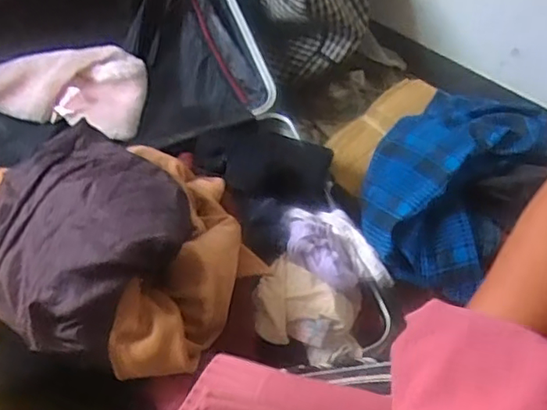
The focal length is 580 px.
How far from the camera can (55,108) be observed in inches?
42.96

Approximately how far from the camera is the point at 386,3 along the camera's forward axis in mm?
1181

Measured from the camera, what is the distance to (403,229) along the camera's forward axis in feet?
2.384

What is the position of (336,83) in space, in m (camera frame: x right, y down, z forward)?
(0.127, -0.243, 1.169)

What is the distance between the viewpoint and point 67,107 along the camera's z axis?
108.8cm

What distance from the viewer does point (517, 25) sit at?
989 mm

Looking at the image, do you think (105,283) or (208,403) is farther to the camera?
(105,283)

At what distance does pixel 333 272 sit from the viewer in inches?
28.96

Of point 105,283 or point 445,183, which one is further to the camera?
point 445,183

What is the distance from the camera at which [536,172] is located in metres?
0.773

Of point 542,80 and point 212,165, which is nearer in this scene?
point 212,165

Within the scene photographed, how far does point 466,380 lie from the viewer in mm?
290

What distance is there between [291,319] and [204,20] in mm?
641

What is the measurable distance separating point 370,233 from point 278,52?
20.71 inches

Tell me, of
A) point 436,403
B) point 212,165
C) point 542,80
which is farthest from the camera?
point 542,80

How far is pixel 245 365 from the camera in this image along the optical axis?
0.426 meters

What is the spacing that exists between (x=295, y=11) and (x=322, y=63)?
0.462ft

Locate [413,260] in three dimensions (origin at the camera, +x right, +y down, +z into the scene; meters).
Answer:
(0.181, 0.072, 0.729)

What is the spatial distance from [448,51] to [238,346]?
776 millimetres

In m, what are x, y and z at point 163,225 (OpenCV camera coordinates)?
(-0.117, 0.023, 0.632)

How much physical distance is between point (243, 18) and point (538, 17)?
0.517 metres

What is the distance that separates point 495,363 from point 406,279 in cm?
48.0

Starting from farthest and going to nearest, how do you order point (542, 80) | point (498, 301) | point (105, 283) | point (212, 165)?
point (542, 80) → point (212, 165) → point (105, 283) → point (498, 301)
